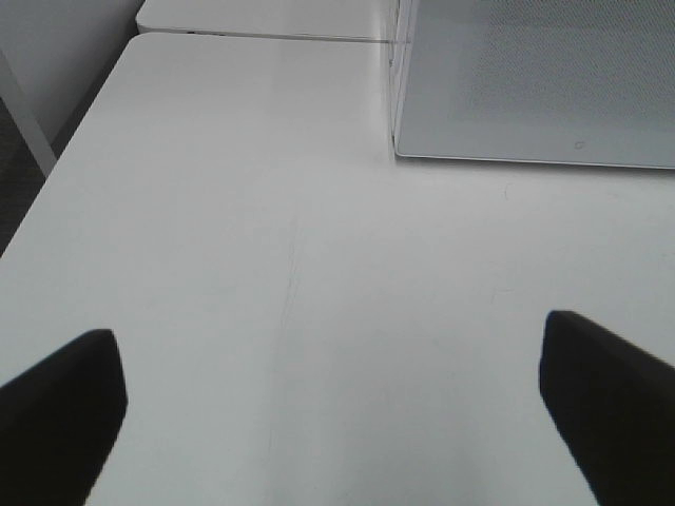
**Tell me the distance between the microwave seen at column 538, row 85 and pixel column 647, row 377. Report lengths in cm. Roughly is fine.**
42 cm

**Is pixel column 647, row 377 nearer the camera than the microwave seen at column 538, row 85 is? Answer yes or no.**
yes

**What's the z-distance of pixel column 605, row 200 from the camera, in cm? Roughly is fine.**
50 cm

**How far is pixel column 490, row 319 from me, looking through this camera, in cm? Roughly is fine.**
41 cm

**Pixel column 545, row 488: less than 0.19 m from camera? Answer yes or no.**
no

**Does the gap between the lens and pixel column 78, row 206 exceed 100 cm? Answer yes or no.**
no

